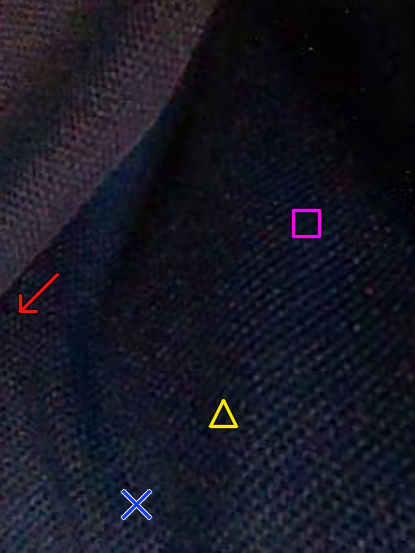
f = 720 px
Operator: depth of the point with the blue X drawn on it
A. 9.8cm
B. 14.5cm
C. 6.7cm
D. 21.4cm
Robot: C.
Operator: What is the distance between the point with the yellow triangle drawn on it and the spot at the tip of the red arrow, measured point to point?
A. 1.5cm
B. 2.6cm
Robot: B.
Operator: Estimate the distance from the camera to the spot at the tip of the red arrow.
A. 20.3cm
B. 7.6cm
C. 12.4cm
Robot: B.
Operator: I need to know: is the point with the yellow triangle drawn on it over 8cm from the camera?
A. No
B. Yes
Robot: A.
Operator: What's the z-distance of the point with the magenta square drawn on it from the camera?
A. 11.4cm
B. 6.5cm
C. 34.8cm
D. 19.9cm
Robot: B.
